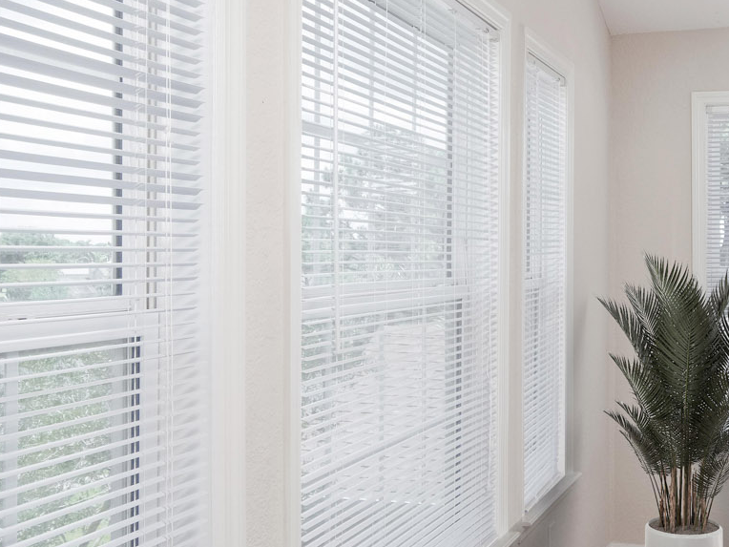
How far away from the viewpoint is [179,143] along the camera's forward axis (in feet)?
4.75

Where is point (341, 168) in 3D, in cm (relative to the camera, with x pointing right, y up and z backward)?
(-3, 20, -189)

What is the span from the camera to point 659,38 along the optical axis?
13.7ft

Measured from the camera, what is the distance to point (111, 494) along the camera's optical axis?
4.31 feet

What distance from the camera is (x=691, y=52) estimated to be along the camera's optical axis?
13.5ft

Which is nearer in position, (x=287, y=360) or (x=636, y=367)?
(x=287, y=360)

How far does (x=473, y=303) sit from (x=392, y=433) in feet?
1.86

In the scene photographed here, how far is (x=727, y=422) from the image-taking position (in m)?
3.36

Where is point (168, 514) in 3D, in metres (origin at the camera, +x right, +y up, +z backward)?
(-0.26, -0.34, -1.41)

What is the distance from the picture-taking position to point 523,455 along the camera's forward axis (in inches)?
114

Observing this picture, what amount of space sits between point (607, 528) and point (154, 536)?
10.5ft

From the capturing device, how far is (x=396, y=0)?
7.11 feet

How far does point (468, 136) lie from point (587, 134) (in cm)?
141

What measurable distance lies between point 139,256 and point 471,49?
4.85 feet

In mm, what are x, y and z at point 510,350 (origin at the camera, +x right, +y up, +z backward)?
(428, -225, -2796)

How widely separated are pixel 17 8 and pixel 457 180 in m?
1.42

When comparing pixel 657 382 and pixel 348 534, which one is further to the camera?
pixel 657 382

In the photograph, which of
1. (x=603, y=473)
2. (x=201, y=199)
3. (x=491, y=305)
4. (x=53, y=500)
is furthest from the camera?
(x=603, y=473)

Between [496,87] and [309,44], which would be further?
[496,87]

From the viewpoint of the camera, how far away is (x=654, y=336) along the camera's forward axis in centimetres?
333

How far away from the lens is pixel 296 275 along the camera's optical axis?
1678 millimetres

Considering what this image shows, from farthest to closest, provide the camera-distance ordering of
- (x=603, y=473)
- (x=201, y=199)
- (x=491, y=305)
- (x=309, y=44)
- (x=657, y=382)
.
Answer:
1. (x=603, y=473)
2. (x=657, y=382)
3. (x=491, y=305)
4. (x=309, y=44)
5. (x=201, y=199)

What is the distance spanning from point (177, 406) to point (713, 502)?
3.28 m
